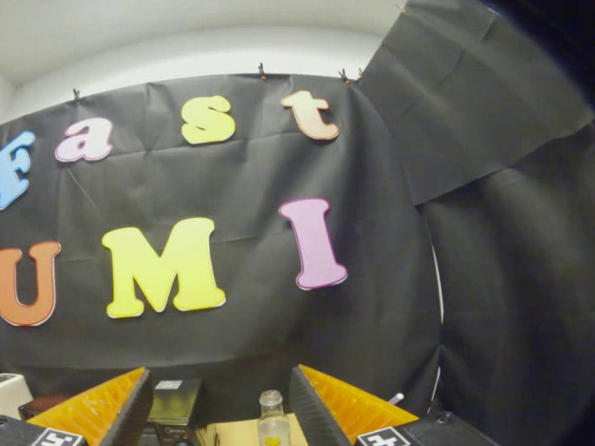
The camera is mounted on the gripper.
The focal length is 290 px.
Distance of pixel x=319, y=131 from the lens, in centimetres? Its depth is about 103.5 centimetres.
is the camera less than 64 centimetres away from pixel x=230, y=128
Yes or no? no
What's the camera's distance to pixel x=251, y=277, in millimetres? It's about 804 millimetres away.
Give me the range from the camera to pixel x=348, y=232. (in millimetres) Roughly 925 millimetres from the viewpoint.
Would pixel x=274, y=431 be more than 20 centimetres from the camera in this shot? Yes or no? yes
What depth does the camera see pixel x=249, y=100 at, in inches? Around 41.2 inches.
